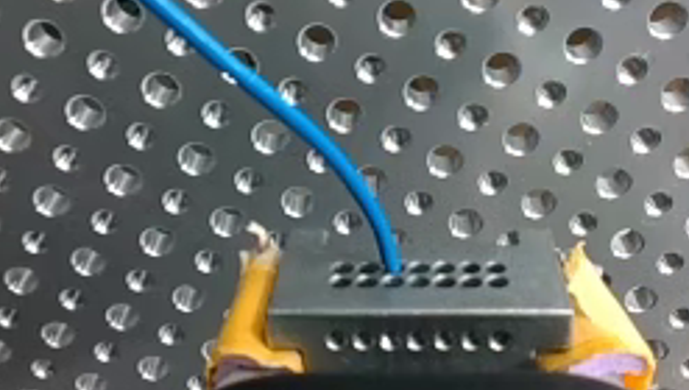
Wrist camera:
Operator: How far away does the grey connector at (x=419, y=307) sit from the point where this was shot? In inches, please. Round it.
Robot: Looks like 4 in.
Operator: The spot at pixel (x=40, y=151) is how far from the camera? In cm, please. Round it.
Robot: Approximately 22 cm.
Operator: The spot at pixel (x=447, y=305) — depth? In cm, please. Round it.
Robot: Around 11 cm.
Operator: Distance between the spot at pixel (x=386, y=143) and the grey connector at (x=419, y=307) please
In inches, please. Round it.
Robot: Roughly 4 in in a straight line.
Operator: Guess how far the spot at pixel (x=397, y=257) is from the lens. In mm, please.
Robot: Around 122 mm.
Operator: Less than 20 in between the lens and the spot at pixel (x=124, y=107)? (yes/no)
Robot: yes
